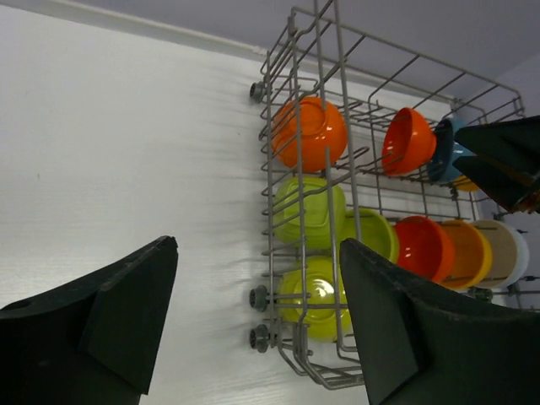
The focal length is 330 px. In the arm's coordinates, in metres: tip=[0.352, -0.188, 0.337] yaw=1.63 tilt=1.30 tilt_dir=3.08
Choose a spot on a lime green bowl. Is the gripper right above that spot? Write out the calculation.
Lime green bowl: at (380, 236)
Where the gripper would land: (166, 304)
Gap right in the image ≈ 0.258 m
Gap up in the image ≈ 0.089 m
Image right, in the arm's axes = (cos(yaw), sin(yaw)) = (cos(1.63), sin(1.63)) = (-0.059, 0.998)
Image up, in the arm's axes = (-sin(yaw), cos(yaw)) = (-0.998, -0.059)
Move = gap right × image right + gap up × image up = 0.258 × (-0.059, 0.998) + 0.089 × (-0.998, -0.059) = (-0.104, 0.252) m
Goal = tip + move = (0.352, -0.188) + (-0.104, 0.252) = (0.248, 0.064) m
Length of the move = √((-0.104)² + 0.252²) = 0.273 m
Lined up (within 0.02 m)? 0.273 ≥ 0.02, so no
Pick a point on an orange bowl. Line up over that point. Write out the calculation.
Orange bowl: at (409, 143)
Where the gripper would land: (166, 304)
Gap right in the image ≈ 0.301 m
Gap up in the image ≈ 0.226 m
Image right, in the arm's axes = (cos(yaw), sin(yaw)) = (cos(1.63), sin(1.63)) = (-0.059, 0.998)
Image up, in the arm's axes = (-sin(yaw), cos(yaw)) = (-0.998, -0.059)
Move = gap right × image right + gap up × image up = 0.301 × (-0.059, 0.998) + 0.226 × (-0.998, -0.059) = (-0.243, 0.287) m
Goal = tip + move = (0.352, -0.188) + (-0.243, 0.287) = (0.109, 0.099) m
Length of the move = √((-0.243)² + 0.287²) = 0.376 m
Already lined up (within 0.02 m)? 0.376 ≥ 0.02, so no
